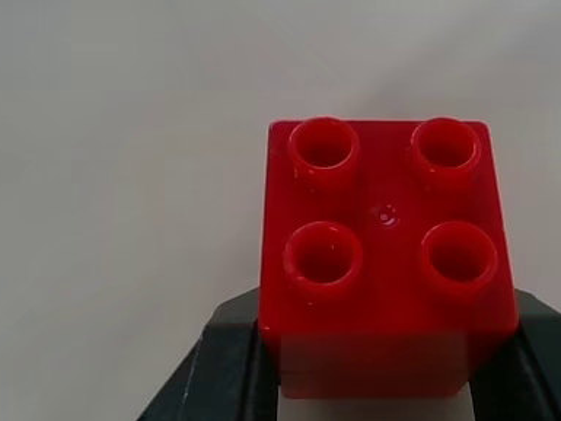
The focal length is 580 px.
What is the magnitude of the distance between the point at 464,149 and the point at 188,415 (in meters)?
0.050

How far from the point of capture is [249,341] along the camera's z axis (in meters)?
0.071

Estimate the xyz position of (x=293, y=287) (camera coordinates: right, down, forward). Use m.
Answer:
(0.002, 0.009, 0.069)

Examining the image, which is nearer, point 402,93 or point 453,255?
point 453,255

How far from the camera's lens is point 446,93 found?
0.440ft

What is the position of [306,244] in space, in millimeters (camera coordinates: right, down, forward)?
(3, 4, 72)

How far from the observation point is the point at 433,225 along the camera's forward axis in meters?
0.075

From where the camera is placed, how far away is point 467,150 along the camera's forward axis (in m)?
0.078

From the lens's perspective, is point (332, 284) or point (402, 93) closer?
point (332, 284)

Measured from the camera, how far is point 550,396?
0.198 ft

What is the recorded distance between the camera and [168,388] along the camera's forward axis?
0.217ft

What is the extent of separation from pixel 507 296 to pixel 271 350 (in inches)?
1.22

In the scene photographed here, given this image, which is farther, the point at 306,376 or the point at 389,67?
the point at 389,67

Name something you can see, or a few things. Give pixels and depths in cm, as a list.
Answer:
- red cube (385, 245): 7.4 cm

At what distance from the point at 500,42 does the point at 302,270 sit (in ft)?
0.325

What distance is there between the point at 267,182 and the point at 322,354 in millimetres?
25

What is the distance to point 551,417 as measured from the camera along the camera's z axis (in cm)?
5.9

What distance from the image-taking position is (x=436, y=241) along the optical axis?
0.070 m
